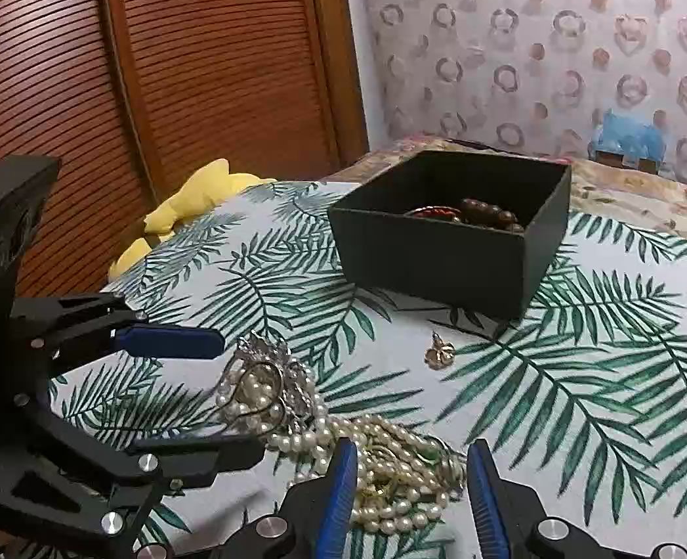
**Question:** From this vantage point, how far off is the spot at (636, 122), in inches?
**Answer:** Approximately 58.0 inches.

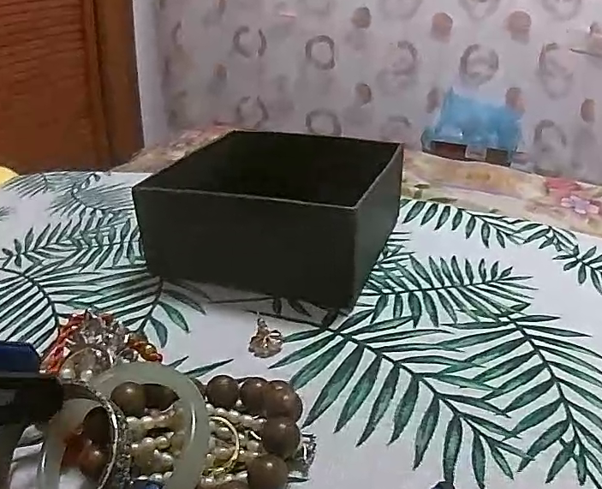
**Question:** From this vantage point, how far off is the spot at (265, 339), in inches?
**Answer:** Approximately 9.6 inches.

